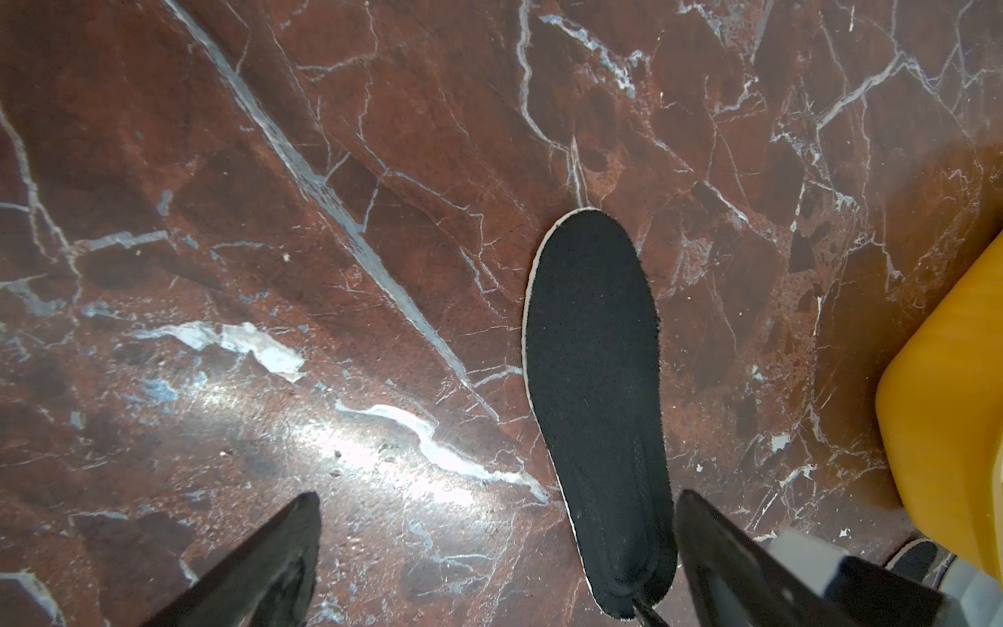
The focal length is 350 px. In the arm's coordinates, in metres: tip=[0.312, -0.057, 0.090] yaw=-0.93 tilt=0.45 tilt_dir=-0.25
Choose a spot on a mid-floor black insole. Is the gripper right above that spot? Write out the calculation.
Mid-floor black insole: at (590, 318)
Spot straight below the gripper: (442, 393)
Error right in the picture ≈ 0.076 m
Error up in the picture ≈ 0.030 m
Picture right, in the arm's axes = (cos(yaw), sin(yaw)) = (cos(-0.93), sin(-0.93)) = (0.598, -0.802)
Picture up, in the arm's axes = (-sin(yaw), cos(yaw)) = (0.802, 0.598)
Move = error right × picture right + error up × picture up = 0.076 × (0.598, -0.802) + 0.030 × (0.802, 0.598) = (0.070, -0.043) m
New position = tip + move = (0.312, -0.057) + (0.070, -0.043) = (0.382, -0.100) m
Length of the move = √(0.070² + (-0.043)²) = 0.082 m
Lined up (within 0.02 m)? 0.082 ≥ 0.02, so no
